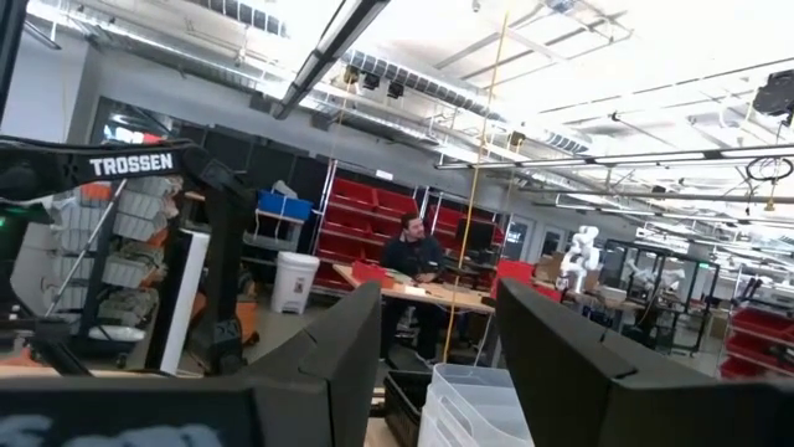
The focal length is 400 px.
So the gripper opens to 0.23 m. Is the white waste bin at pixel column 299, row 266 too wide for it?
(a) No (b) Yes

(b)

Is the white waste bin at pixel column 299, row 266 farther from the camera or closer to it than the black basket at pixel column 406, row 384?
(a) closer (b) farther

(b)

